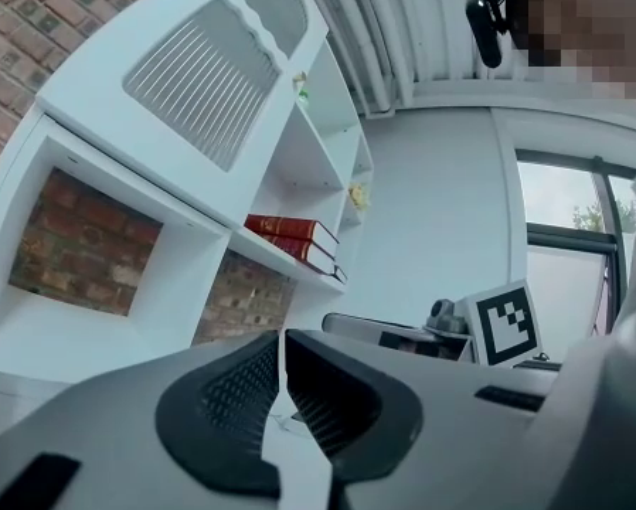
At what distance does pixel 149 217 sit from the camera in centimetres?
41.7

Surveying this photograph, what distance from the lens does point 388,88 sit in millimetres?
1256

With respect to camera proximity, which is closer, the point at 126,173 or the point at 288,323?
the point at 126,173

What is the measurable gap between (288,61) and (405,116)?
1472 millimetres

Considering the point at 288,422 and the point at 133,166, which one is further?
the point at 288,422

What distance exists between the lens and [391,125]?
1.45m

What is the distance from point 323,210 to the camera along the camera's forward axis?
725 millimetres

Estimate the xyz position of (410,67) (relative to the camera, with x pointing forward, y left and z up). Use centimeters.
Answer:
(124.1, -75.9, 135.4)

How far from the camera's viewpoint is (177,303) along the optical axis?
30.4 centimetres

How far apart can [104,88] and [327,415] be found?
12.08 inches

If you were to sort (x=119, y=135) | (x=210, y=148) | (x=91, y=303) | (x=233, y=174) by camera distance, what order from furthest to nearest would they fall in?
(x=91, y=303) > (x=233, y=174) > (x=210, y=148) > (x=119, y=135)

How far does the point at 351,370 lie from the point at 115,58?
0.31 m

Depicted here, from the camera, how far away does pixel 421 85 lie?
1315 mm

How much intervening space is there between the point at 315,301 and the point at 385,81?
156.8cm

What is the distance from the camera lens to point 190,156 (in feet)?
0.70

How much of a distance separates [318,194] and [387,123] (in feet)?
3.90

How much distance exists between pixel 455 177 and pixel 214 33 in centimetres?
138.9

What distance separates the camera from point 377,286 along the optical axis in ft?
3.78

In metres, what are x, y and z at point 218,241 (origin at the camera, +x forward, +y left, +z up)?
(0.304, 0.151, 0.019)

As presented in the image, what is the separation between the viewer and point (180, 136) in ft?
0.64

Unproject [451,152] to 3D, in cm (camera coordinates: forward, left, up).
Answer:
(122.6, -88.1, 62.7)

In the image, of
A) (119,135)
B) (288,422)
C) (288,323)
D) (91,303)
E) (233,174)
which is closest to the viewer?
(119,135)

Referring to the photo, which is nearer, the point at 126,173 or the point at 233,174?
the point at 126,173
